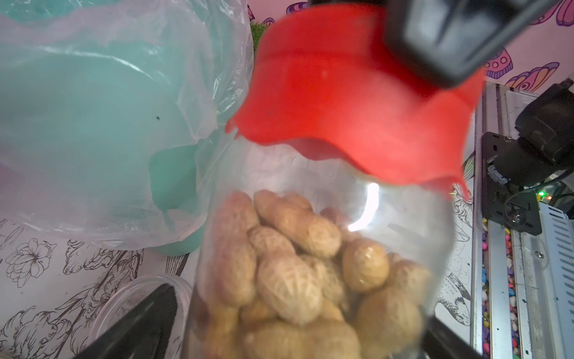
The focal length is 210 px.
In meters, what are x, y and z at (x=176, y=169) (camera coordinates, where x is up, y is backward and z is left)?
(0.007, -0.149, 0.078)

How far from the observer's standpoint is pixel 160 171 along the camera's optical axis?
0.451ft

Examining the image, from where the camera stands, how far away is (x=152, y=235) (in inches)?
6.68

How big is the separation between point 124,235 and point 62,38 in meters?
0.12

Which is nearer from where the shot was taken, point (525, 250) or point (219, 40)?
point (219, 40)

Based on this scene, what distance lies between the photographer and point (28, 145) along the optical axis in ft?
0.30

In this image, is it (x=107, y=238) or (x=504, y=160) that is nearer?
(x=107, y=238)

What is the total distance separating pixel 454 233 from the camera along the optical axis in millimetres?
335

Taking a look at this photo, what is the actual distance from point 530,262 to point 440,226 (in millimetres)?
125

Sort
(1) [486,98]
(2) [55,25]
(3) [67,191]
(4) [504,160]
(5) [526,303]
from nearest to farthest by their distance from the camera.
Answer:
(2) [55,25] → (3) [67,191] → (5) [526,303] → (4) [504,160] → (1) [486,98]

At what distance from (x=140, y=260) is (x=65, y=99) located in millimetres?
270

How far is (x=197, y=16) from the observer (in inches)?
4.74

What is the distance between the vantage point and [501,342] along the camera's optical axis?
264 mm

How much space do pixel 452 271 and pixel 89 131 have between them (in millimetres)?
409

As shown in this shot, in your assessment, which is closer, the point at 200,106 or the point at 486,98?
the point at 200,106

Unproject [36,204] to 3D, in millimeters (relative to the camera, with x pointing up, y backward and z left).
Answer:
(-13, -117, 142)

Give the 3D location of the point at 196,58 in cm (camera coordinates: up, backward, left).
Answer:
(6.5, -12.1, 5.2)

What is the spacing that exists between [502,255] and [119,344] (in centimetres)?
44.9

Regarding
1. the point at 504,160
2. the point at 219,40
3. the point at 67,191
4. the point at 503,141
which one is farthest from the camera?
the point at 503,141

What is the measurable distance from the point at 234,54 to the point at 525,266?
0.45 metres

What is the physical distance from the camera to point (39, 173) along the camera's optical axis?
0.10m

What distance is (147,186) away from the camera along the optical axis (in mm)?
138

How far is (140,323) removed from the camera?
0.235 feet
